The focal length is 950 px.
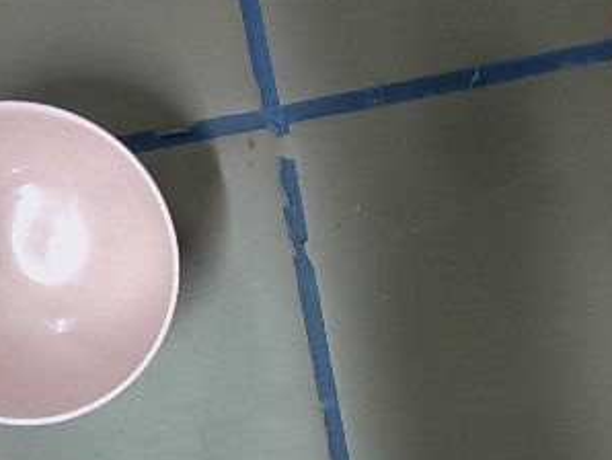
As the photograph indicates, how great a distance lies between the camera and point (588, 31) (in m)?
0.487

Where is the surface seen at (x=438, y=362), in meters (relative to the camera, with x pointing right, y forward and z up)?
(0.070, 0.505, -0.071)

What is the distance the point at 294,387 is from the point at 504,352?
0.370ft

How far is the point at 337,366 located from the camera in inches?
19.91

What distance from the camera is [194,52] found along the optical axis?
19.24 inches

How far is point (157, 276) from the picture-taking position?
18.58 inches

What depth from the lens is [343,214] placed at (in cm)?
49.7

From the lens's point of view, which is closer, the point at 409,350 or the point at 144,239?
the point at 144,239

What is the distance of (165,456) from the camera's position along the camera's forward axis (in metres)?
0.511

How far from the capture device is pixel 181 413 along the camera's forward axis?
0.509 meters

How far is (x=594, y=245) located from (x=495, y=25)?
0.125 meters

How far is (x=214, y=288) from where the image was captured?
1.647 ft

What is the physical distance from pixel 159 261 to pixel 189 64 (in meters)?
0.104

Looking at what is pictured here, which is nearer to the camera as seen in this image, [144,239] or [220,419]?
[144,239]

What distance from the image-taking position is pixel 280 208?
0.497 m

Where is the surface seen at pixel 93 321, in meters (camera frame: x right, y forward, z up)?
(-0.111, 0.493, -0.048)

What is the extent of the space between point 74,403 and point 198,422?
84mm

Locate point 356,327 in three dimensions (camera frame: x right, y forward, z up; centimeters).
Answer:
(2.7, 50.4, -5.2)

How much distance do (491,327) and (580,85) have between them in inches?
5.23

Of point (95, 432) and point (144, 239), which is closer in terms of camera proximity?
point (144, 239)

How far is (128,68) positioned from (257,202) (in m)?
0.096
